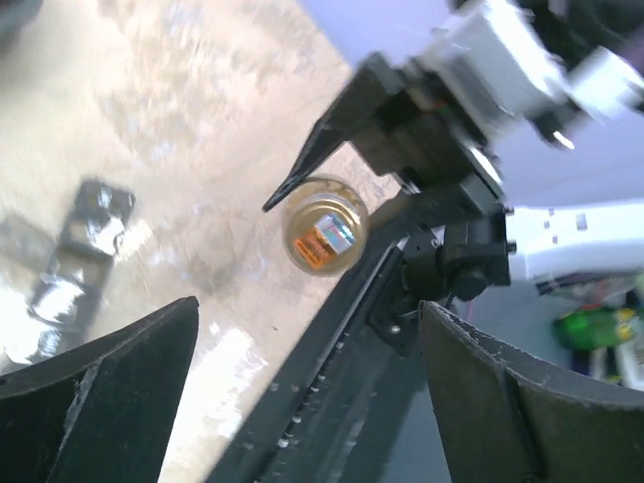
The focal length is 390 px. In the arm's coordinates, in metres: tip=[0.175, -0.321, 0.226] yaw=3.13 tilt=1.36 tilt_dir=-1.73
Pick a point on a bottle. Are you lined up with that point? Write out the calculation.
Bottle: at (325, 218)
Spot straight below the gripper: (158, 378)
Offset right in the image ≈ 0.015 m
Offset up in the image ≈ 0.049 m
Image right, in the arm's axes = (cos(yaw), sin(yaw)) = (cos(3.13), sin(3.13)) = (-1.000, 0.012)
Image up, in the arm's axes = (-sin(yaw), cos(yaw)) = (-0.012, -1.000)
Move = offset right × image right + offset up × image up = 0.015 × (-1.000, 0.012) + 0.049 × (-0.012, -1.000) = (-0.016, -0.049) m
Target = tip + move = (0.175, -0.321) + (-0.016, -0.049) = (0.159, -0.370) m
Distance to move = √((-0.016)² + (-0.049)²) = 0.052 m
Lined up (within 0.02 m)? 0.052 ≥ 0.02, so no
